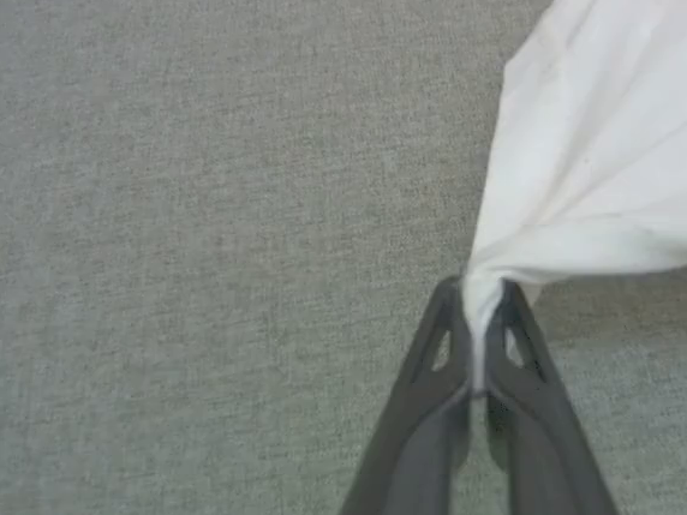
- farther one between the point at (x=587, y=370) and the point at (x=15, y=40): point at (x=15, y=40)
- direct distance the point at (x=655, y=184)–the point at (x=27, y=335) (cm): 17.0
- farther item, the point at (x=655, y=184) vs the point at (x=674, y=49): point at (x=674, y=49)
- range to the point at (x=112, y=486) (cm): 15.4
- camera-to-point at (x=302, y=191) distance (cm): 17.4
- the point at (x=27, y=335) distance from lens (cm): 17.8
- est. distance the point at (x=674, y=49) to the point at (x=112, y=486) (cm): 17.9
